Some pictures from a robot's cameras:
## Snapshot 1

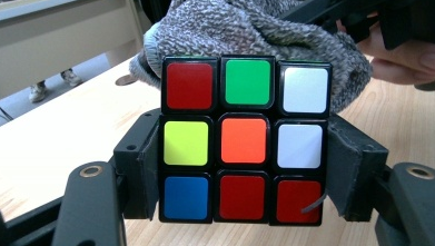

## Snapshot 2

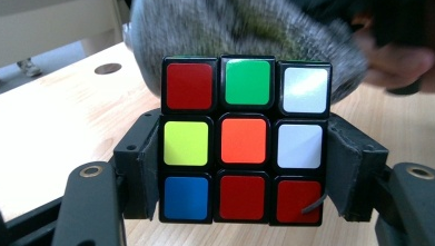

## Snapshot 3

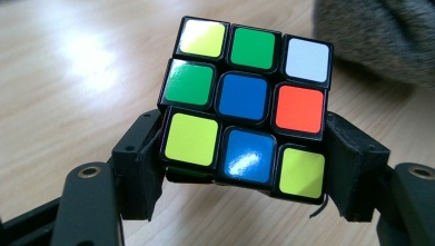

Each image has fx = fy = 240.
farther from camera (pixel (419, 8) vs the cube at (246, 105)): Pixel (419, 8)
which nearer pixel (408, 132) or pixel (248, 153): Pixel (248, 153)
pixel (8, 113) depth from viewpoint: 7.6 in
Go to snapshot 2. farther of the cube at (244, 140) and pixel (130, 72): Pixel (130, 72)
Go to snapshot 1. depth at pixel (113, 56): 78.9 in
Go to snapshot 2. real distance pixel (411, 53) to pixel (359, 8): 2.5 in
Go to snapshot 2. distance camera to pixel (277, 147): 3.4 in
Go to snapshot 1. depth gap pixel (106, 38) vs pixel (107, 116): 49.7 in
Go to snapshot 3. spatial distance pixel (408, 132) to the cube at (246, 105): 7.7 in
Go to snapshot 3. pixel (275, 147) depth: 3.0 in
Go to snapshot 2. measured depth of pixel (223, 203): 3.6 in
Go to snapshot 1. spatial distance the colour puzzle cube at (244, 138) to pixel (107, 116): 12.8 in
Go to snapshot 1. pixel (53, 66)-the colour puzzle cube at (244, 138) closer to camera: The colour puzzle cube at (244, 138)
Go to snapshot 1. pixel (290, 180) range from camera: 3.4 in
